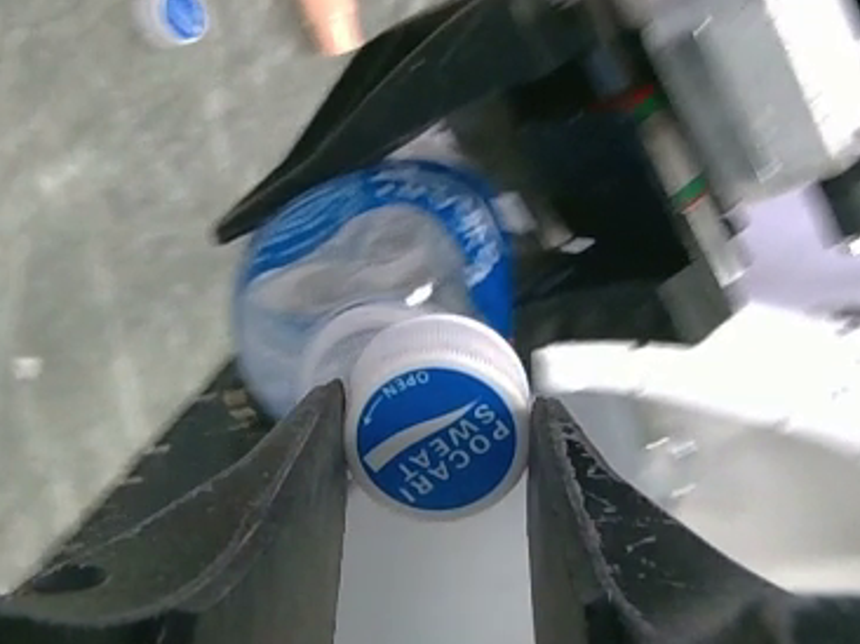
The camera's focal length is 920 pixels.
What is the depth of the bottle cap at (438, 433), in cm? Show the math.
Physical size ~ 3.1 cm
Opposite edges: (438, 316), (438, 518)
Size in pixels = 518 - 316 = 202 px
Depth = focal length * physical size / size in pixels = 920 * 3.1 / 202 = 14.1 cm
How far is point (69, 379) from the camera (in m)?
0.415
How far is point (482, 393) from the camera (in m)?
0.136
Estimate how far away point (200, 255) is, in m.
0.481
